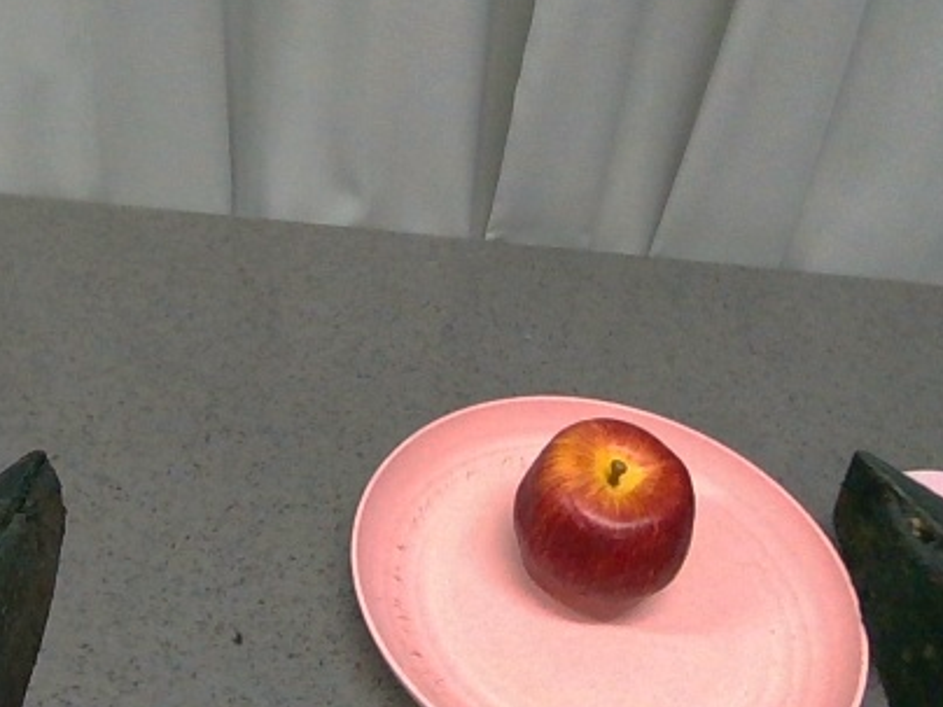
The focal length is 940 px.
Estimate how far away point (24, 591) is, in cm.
8.9
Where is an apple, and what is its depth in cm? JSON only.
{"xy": [605, 502], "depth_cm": 39.2}
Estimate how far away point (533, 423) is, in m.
0.510
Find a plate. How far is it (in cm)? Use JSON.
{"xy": [699, 701], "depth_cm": 39.5}
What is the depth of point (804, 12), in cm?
60.0
